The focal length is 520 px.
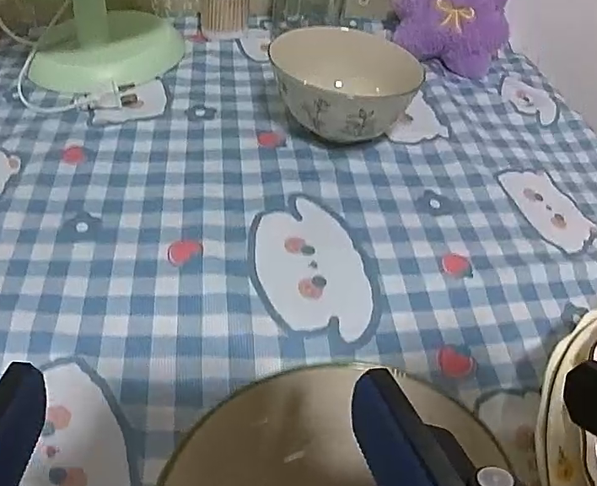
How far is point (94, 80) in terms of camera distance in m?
0.451

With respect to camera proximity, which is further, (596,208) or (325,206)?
(596,208)

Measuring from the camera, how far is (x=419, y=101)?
49.4 centimetres

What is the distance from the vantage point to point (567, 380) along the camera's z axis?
133mm

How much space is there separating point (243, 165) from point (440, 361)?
20.8cm

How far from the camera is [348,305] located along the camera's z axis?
318 millimetres

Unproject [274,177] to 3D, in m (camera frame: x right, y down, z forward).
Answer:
(-0.018, -0.049, 0.391)

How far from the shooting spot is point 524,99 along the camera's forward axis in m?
0.532

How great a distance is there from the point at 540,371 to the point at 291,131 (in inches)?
10.87

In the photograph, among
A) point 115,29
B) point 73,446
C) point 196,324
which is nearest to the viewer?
point 73,446

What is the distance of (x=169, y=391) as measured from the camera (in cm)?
26.2

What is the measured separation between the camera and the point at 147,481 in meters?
0.227

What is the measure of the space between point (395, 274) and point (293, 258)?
69mm

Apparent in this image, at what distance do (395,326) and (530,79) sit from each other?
1.424 ft

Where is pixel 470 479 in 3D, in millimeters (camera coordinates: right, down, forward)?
(32, 42, 83)

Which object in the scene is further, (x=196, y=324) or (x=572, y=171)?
(x=572, y=171)

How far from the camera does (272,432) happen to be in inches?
6.85

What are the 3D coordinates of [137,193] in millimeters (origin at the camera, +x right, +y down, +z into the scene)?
(-117, -36, 364)

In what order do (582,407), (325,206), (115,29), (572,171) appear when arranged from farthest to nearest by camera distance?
(115,29), (572,171), (325,206), (582,407)

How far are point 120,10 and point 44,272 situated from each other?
1.357ft

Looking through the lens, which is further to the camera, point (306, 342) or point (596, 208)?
point (596, 208)

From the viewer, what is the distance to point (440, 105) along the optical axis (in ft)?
1.607

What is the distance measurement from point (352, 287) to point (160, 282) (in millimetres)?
120
